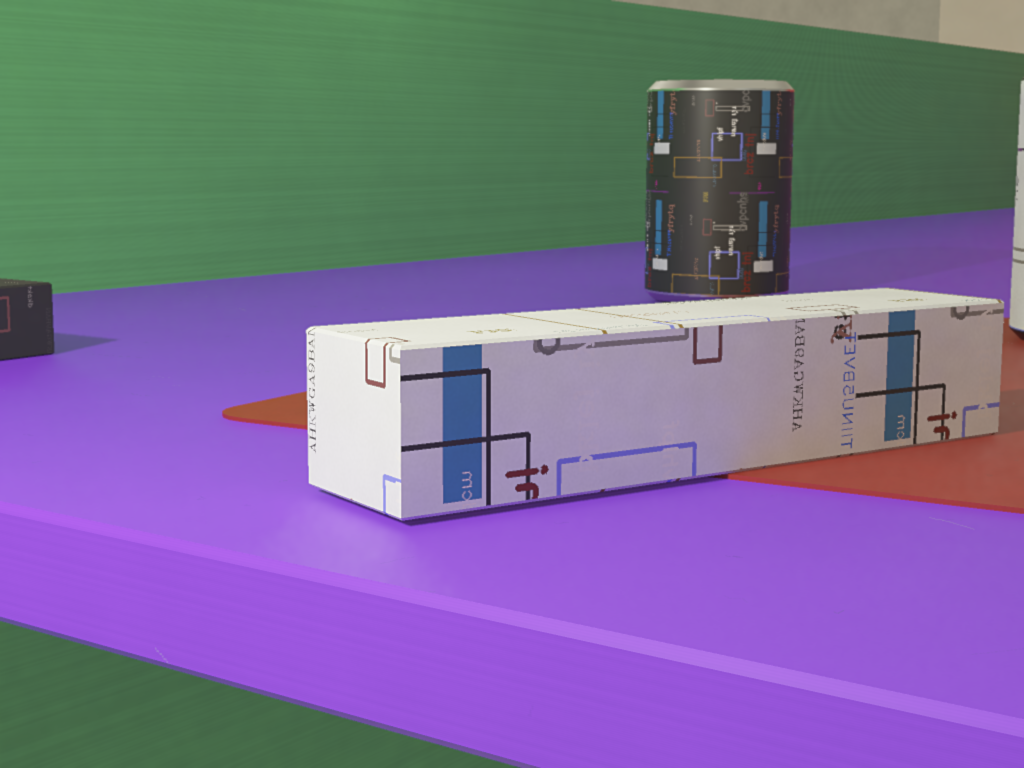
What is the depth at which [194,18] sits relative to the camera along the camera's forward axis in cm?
93.2

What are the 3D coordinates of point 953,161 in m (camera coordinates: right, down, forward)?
(0.505, -0.254, 1.867)

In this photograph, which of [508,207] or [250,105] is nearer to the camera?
[250,105]

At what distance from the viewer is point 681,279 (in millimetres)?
814

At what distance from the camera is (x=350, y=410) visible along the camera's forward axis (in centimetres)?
36.4

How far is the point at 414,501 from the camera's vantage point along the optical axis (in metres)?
0.350

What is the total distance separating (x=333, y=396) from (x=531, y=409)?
0.045 meters

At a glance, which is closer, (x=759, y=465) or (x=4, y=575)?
(x=4, y=575)

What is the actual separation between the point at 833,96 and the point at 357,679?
1.380m

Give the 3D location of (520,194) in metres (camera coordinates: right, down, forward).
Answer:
(0.006, -0.139, 1.200)

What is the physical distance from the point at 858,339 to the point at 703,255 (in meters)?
0.391

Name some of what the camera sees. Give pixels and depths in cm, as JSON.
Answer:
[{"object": "can", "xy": [718, 189], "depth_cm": 80.1}]

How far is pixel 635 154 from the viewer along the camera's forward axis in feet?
4.336

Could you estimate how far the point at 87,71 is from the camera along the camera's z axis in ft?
2.870

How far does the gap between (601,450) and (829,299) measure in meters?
0.105

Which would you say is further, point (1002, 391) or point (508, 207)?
point (508, 207)

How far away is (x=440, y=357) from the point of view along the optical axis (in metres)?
0.349

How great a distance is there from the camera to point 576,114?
124.9 cm
